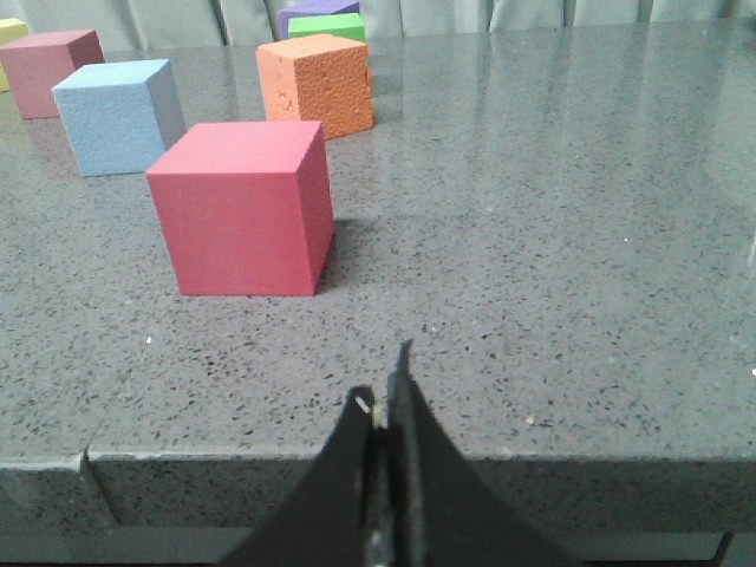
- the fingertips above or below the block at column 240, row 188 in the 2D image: below
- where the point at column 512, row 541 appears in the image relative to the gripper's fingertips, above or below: below
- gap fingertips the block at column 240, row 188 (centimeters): 14.5
